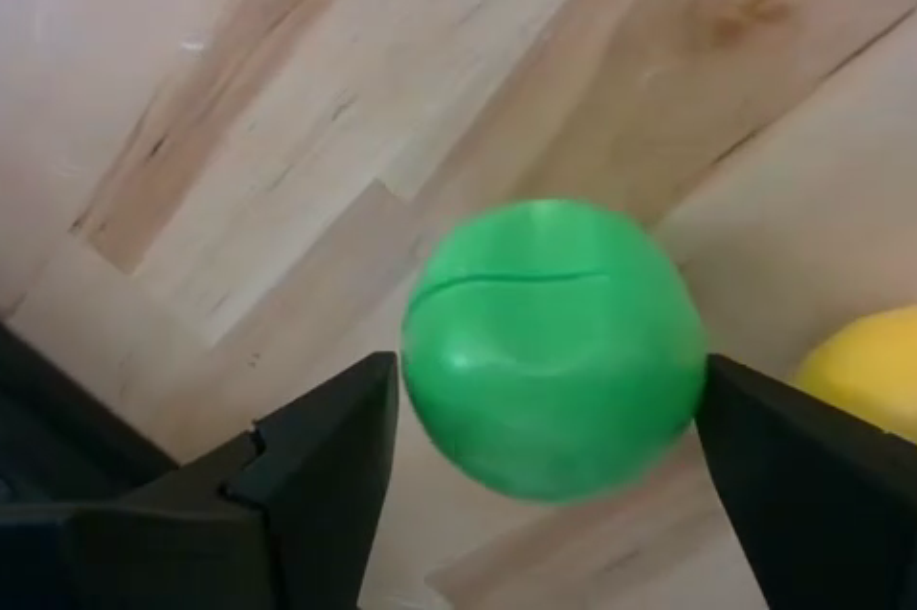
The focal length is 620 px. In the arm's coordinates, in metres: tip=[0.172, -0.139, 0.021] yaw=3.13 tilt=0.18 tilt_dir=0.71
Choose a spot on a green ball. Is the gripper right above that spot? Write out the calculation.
Green ball: at (551, 346)
Spot straight below the gripper: (548, 379)
Offset right in the picture ≈ 0.001 m
Offset up in the picture ≈ 0.018 m
Picture right, in the arm's axes = (cos(yaw), sin(yaw)) = (cos(3.13), sin(3.13)) = (-1.000, 0.012)
Picture up, in the arm's axes = (-sin(yaw), cos(yaw)) = (-0.012, -1.000)
Move = offset right × picture right + offset up × picture up = 0.001 × (-1.000, 0.012) + 0.018 × (-0.012, -1.000) = (-0.001, -0.018) m
New position = tip + move = (0.172, -0.139) + (-0.001, -0.018) = (0.171, -0.157) m
Length of the move = √((-0.001)² + (-0.018)²) = 0.018 m
Lined up (within 0.02 m)? 0.018 < 0.02, so yes
